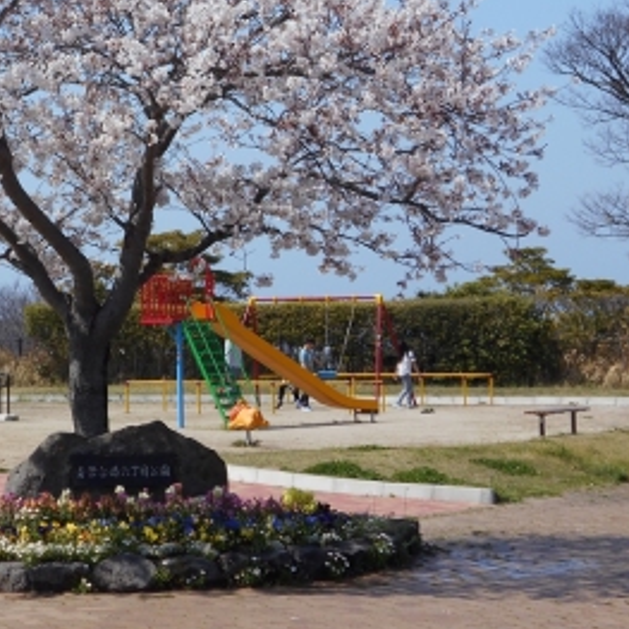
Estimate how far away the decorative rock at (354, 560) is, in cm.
1185.2
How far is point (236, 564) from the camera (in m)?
11.32
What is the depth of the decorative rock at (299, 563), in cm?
1157.0
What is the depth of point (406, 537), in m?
12.52
